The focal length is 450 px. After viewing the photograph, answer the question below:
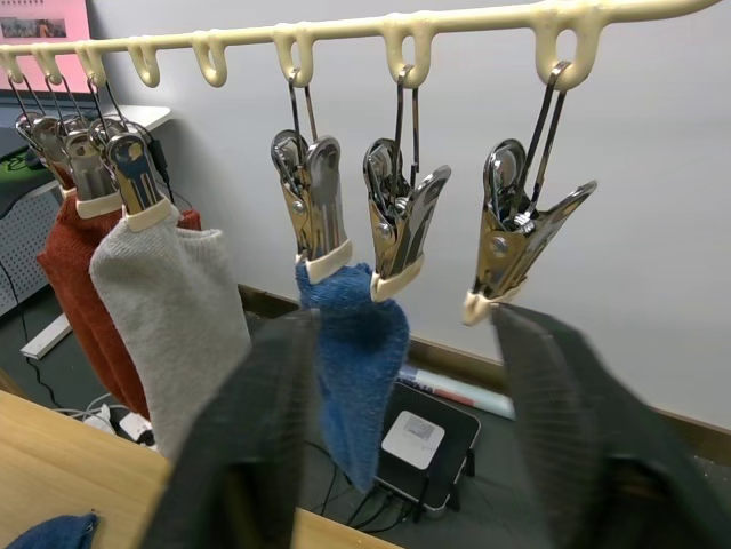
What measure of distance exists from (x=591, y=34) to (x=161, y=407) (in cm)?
26.5

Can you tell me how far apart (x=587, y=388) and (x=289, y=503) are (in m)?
0.049

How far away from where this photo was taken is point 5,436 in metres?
0.322

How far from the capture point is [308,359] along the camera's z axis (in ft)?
0.267

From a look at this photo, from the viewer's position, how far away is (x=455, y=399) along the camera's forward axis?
105.3 centimetres

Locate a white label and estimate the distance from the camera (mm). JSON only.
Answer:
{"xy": [418, 439], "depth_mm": 949}

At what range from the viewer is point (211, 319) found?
0.869 feet

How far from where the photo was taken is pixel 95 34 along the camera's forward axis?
3.070 feet

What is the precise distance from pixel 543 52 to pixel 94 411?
128.6cm

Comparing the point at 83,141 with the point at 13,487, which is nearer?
the point at 83,141

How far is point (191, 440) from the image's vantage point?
63 mm

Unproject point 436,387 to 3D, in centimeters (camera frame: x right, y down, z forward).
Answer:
(17.1, 27.6, 107.0)

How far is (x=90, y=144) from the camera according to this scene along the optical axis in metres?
0.218

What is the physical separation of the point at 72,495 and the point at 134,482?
0.123ft

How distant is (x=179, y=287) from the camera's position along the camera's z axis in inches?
9.55

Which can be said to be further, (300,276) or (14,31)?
(14,31)

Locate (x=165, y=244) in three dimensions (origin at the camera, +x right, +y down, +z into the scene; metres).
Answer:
(-0.105, -0.015, 0.231)

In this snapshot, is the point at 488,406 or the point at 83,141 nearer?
the point at 83,141
